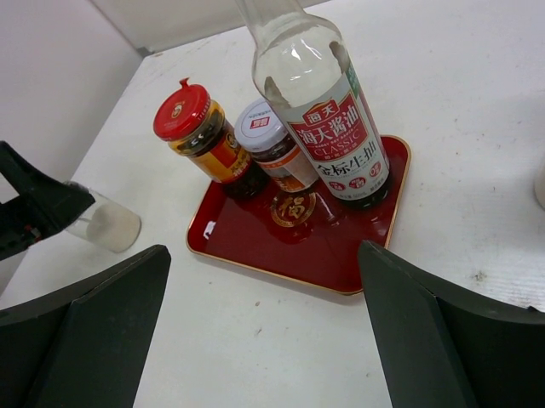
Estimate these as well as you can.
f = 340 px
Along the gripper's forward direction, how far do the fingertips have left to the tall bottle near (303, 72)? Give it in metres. Around 0.113 metres
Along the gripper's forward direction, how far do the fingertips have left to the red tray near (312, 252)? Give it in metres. Around 0.100 metres
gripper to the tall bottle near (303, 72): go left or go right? Right
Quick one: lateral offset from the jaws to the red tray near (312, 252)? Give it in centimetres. Right: 4.5 centimetres
